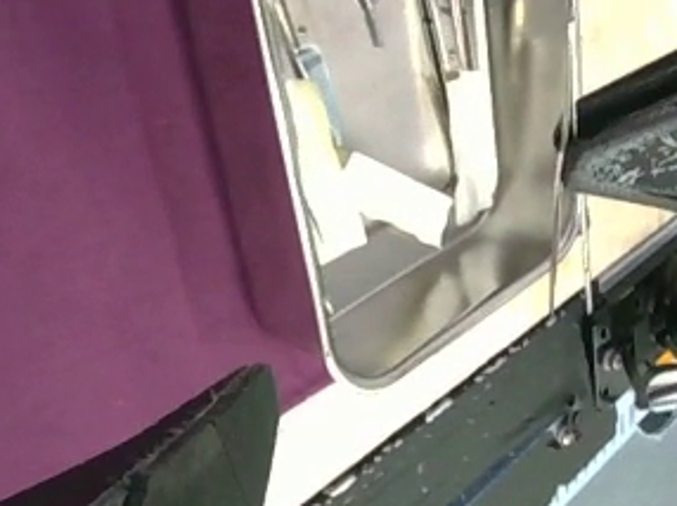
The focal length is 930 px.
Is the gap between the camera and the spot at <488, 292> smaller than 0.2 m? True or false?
False

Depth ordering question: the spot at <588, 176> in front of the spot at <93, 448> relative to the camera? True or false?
True

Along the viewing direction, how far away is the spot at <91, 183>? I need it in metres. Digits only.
0.286

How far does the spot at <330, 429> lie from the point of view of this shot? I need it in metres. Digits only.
0.387

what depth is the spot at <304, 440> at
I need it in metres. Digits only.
0.378

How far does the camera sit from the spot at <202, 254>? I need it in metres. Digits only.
0.319

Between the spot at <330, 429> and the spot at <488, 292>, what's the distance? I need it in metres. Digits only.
0.087

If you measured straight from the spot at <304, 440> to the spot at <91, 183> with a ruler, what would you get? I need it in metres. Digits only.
0.145

